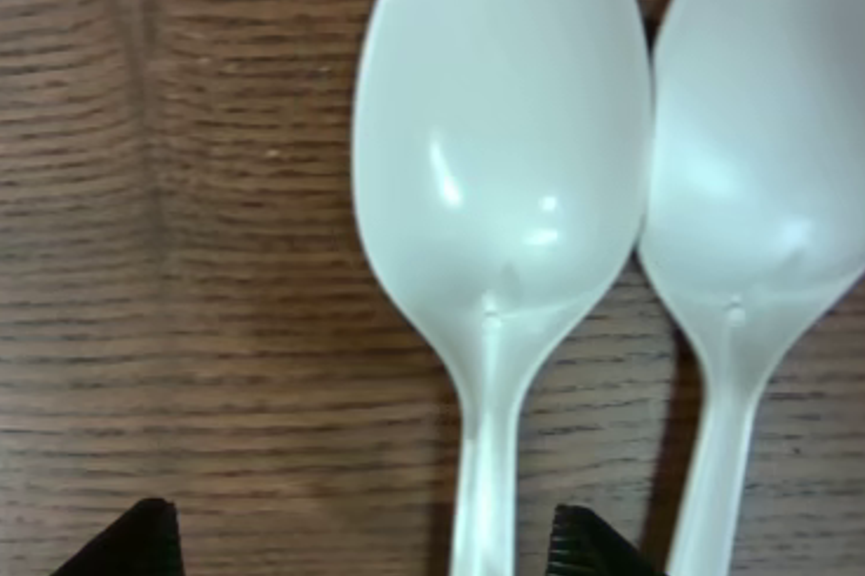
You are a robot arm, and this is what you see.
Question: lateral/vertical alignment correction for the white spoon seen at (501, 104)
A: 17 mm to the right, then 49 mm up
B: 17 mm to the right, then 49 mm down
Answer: A

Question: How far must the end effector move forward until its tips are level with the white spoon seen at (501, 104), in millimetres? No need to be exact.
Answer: 22 mm

